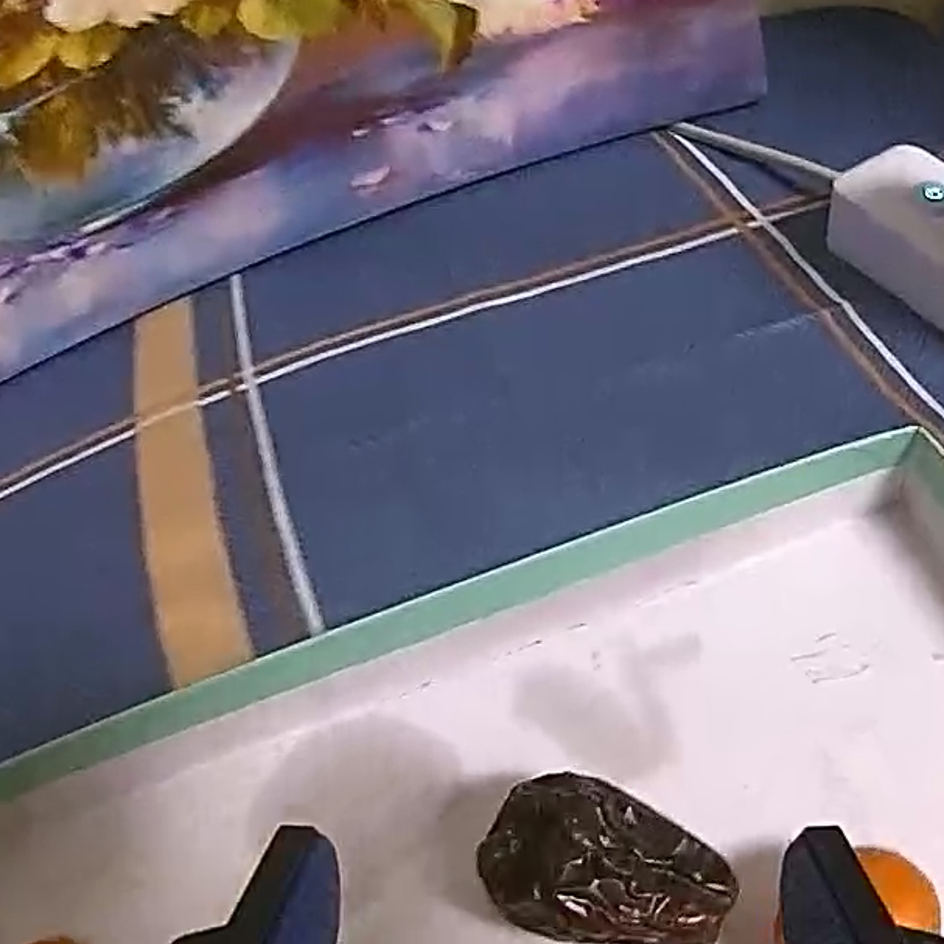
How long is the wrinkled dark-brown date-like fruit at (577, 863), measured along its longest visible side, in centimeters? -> approx. 5.4 centimeters
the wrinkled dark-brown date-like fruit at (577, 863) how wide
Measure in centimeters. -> approx. 3.3 centimeters
